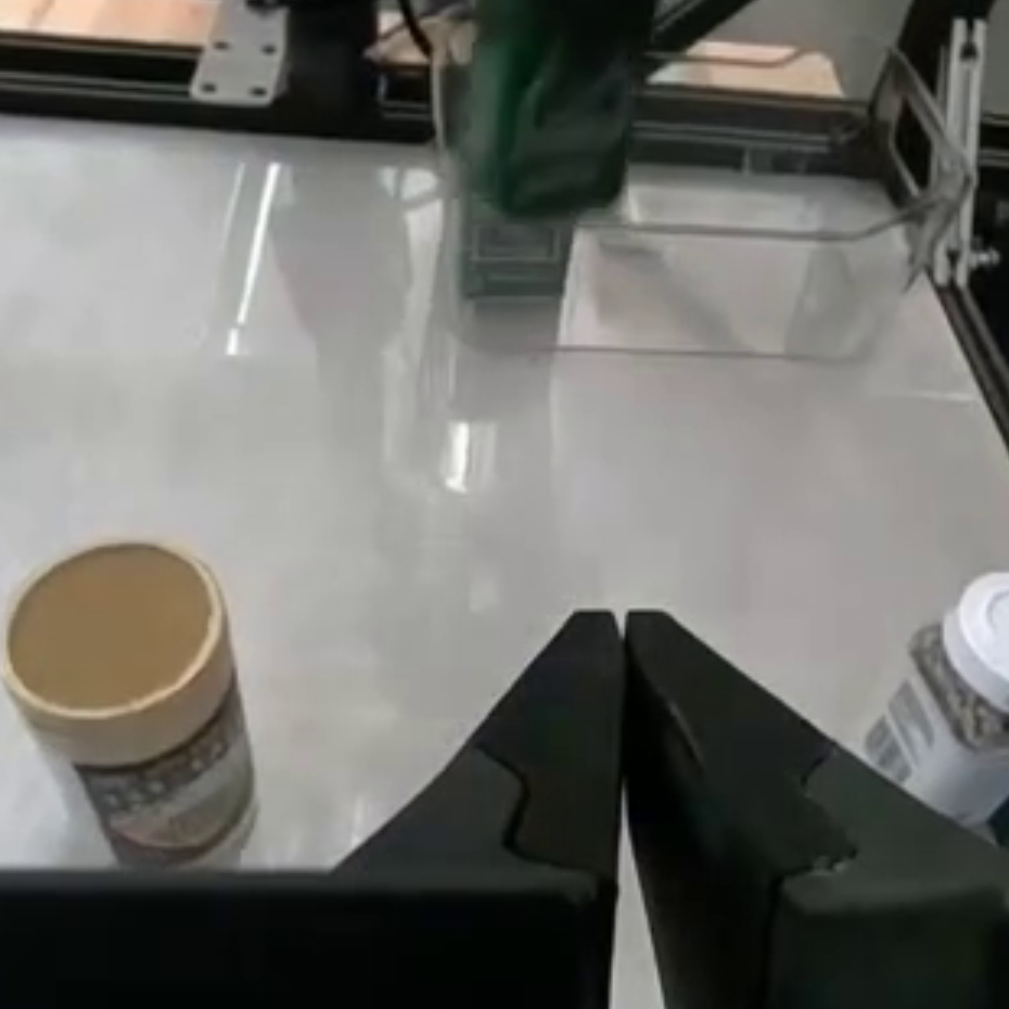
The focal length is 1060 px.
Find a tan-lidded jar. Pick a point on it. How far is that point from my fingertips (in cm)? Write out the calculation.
Where the fingertips would meet: pixel (628, 666), depth ≈ 11.0 cm
Tan-lidded jar: pixel (115, 639), depth ≈ 28.9 cm
Forward = object depth − fingertip depth = 28.9 − 11.0 = 17.9 cm
Right of the fingertips ≈ -12.4 cm
Down from the fingertips ≈ 2.4 cm
Total distance = √(forward² + right² + down²) = √(17.9² + (-12.4)² + 2.4²) = 21.9 cm
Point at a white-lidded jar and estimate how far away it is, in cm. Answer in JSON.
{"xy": [997, 685], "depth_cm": 30.3}
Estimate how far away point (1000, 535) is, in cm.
49.0
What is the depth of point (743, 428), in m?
0.521
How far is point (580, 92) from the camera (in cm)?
34.1
